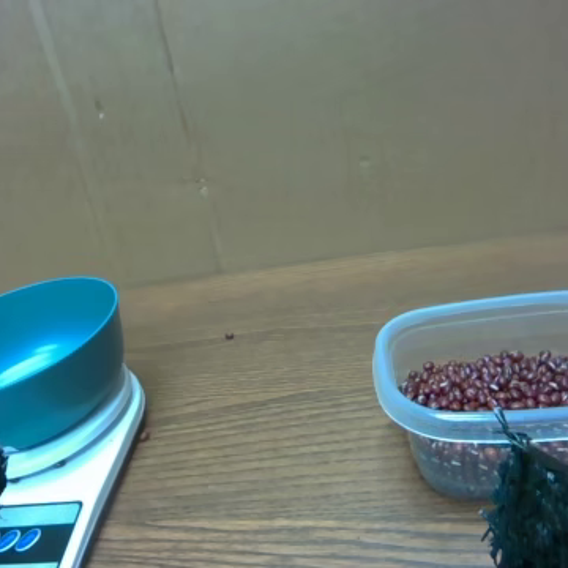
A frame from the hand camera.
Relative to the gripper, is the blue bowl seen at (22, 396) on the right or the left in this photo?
Left
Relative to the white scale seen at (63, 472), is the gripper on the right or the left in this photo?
Right
